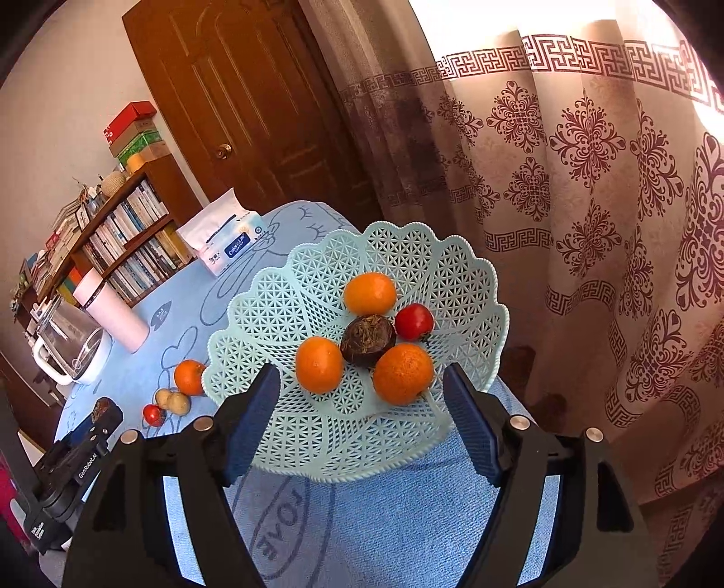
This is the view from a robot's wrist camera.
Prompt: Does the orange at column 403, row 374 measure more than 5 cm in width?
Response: no

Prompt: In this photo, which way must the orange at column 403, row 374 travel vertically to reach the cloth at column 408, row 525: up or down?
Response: down

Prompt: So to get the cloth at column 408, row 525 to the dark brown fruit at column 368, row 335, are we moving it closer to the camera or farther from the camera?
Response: farther

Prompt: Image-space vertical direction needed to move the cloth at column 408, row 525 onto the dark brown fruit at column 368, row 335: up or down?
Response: up

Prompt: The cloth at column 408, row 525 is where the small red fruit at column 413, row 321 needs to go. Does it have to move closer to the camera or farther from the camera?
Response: closer

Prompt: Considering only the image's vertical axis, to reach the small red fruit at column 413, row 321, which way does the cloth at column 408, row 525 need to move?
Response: up

